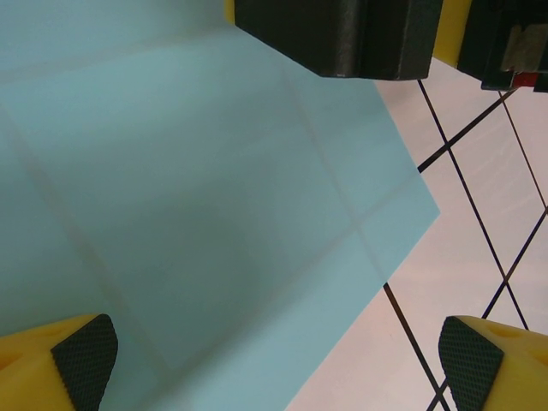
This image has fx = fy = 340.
1. What's the camera's distance to the sheet seen at x=198, y=197 (inches)?
About 4.7 in
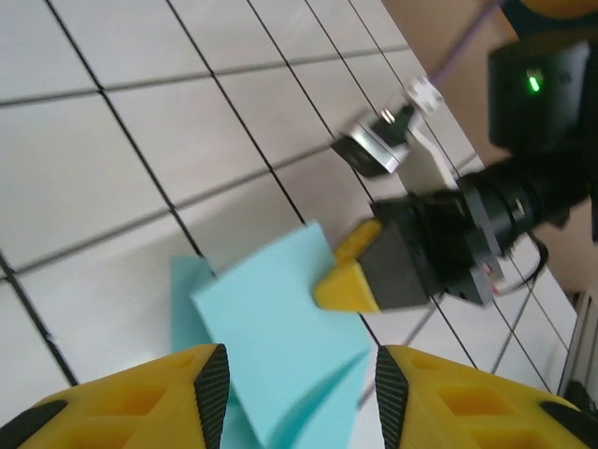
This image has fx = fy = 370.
2. What's the camera's distance to the desk seen at x=93, y=187 (inches)?
About 9.3 in
